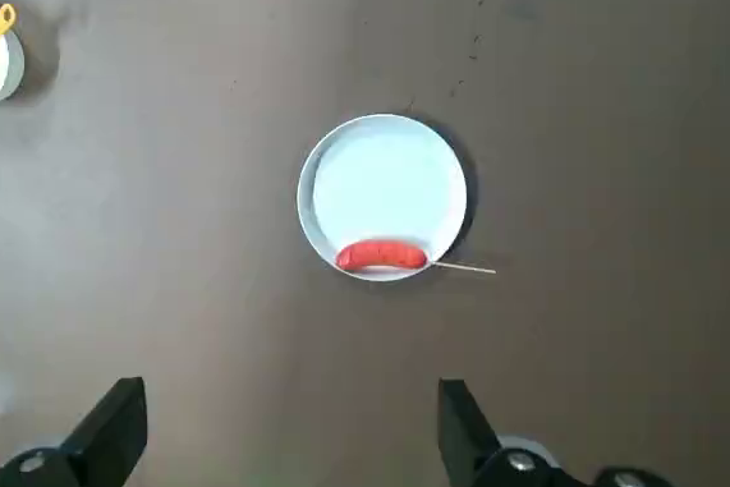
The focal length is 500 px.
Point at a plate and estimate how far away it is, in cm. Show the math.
Location: (381, 177)
Opposite edges: (297, 197), (464, 181)
Apparent span = sqrt((464 - 297)**2 + (197 - 181)**2) = 168 px
True span ~ 18.2 cm
Distance from the camera = focal length * true span / apparent span = 500 * 18.2 / 168 = 54.2 cm
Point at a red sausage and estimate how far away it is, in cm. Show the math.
Location: (395, 253)
Opposite edges: (337, 256), (424, 254)
Apparent span = sqrt((424 - 337)**2 + (256 - 254)**2) = 87 px
True span ~ 9.4 cm
Distance from the camera = focal length * true span / apparent span = 500 * 9.4 / 87 = 54.0 cm
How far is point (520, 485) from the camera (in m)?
0.089
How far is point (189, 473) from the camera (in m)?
0.629
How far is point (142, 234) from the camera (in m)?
0.581
